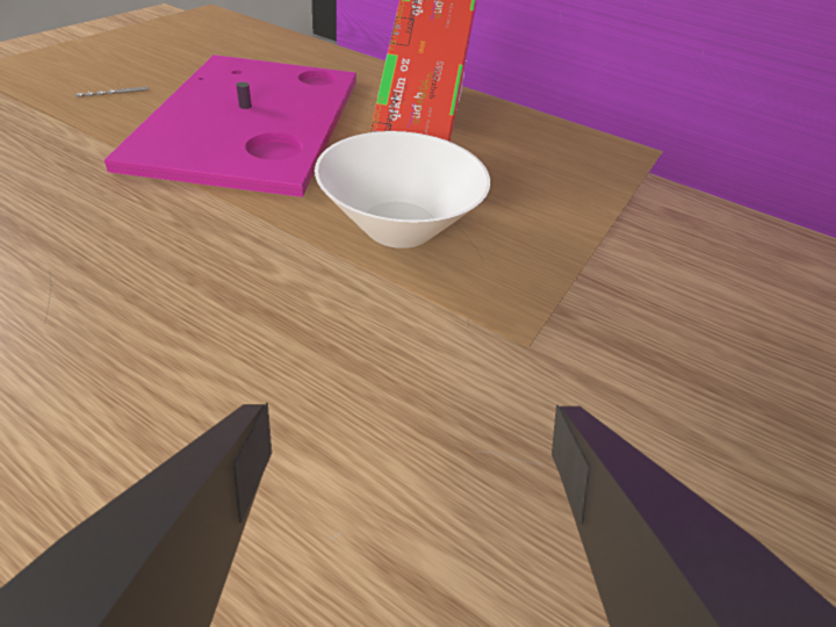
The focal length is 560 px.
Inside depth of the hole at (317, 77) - 0.007 m
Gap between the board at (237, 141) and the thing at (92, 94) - 0.033 m
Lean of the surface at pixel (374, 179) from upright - 37 degrees
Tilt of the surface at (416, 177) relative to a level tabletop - 53 degrees
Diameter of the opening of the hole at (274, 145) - 0.044 m
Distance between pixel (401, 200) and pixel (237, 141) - 0.145 m
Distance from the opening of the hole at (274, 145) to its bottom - 0.008 m
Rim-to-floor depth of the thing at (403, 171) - 0.039 m
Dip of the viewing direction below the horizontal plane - 43 degrees
